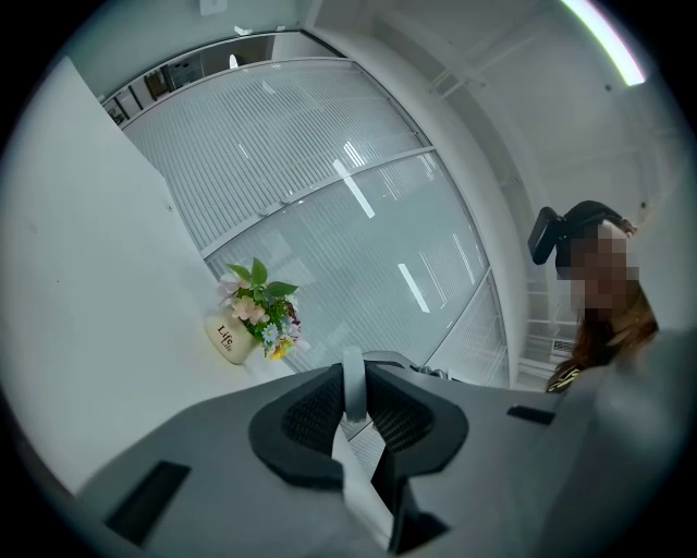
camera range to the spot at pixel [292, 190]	0.605 meters.
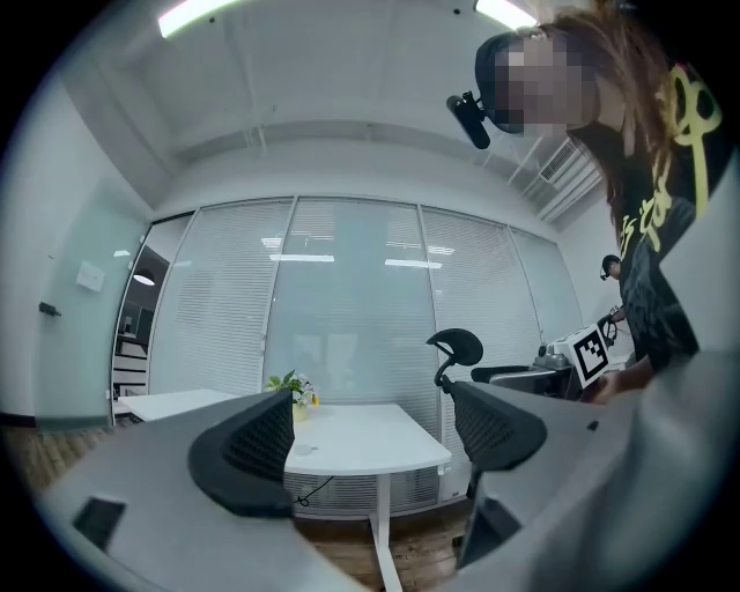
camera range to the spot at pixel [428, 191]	1.509 meters.
